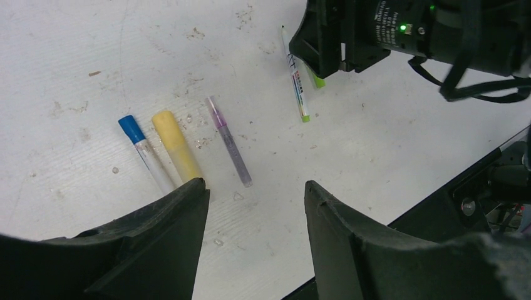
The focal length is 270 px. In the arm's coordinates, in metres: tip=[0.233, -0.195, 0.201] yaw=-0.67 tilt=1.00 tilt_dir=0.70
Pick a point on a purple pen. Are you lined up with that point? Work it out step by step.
Purple pen: at (220, 123)
Spot straight below the gripper: (214, 179)
Gap right in the image ~ 0.004 m
Gap up in the image ~ 0.068 m
Image right, in the arm's axes = (cos(yaw), sin(yaw)) = (cos(-0.67), sin(-0.67)) = (0.784, -0.621)
Image up, in the arm's axes = (-sin(yaw), cos(yaw)) = (0.621, 0.784)
Move = gap right * image right + gap up * image up = 0.004 * (0.784, -0.621) + 0.068 * (0.621, 0.784) = (0.045, 0.051) m
New position = tip + move = (0.233, -0.195) + (0.045, 0.051) = (0.278, -0.144) m
Length of the move = sqrt(0.045**2 + 0.051**2) = 0.068 m
Lined up (within 0.02 m)? 0.068 >= 0.02, so no
